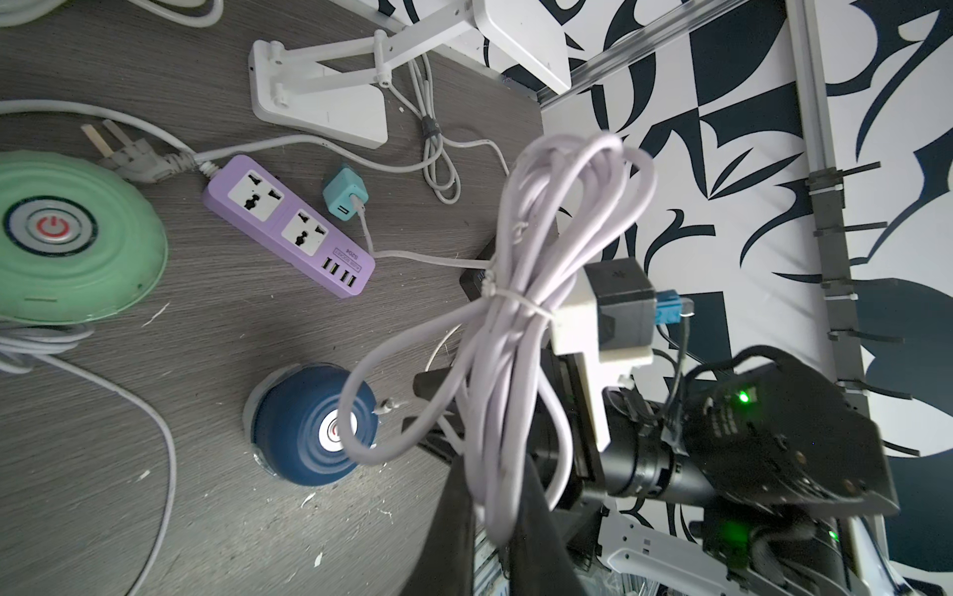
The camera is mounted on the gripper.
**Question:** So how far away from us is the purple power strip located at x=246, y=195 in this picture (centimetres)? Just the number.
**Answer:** 29.9

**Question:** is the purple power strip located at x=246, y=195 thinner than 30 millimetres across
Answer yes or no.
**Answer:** no

